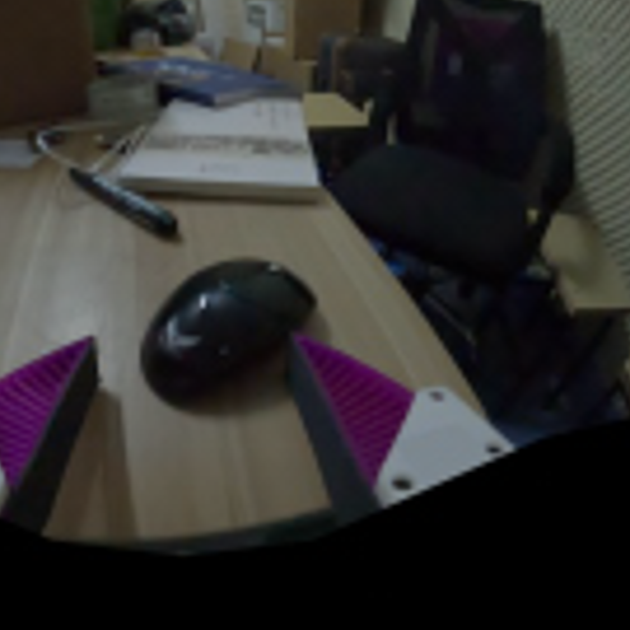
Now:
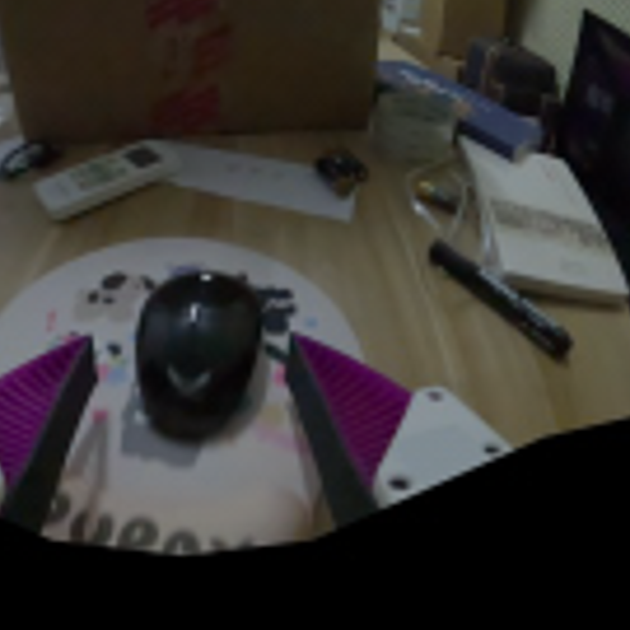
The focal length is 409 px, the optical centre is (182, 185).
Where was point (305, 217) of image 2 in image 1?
[1, 167]
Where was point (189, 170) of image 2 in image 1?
out of view
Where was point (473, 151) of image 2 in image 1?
[175, 107]
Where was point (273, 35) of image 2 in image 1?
[4, 51]
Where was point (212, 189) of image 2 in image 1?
out of view
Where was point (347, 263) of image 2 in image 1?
[8, 188]
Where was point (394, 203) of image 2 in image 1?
[74, 152]
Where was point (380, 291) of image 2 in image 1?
[18, 200]
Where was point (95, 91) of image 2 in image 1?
out of view
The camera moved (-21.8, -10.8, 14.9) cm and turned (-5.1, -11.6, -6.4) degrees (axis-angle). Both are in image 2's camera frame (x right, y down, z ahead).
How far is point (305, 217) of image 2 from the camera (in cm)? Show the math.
In image 1: (1, 167)
Lens distortion: too large to triangulate
Depth ≈ 33.3 cm
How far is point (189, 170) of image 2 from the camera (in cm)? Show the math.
In image 1: out of view, so can't triangulate
Depth ≈ 40.9 cm
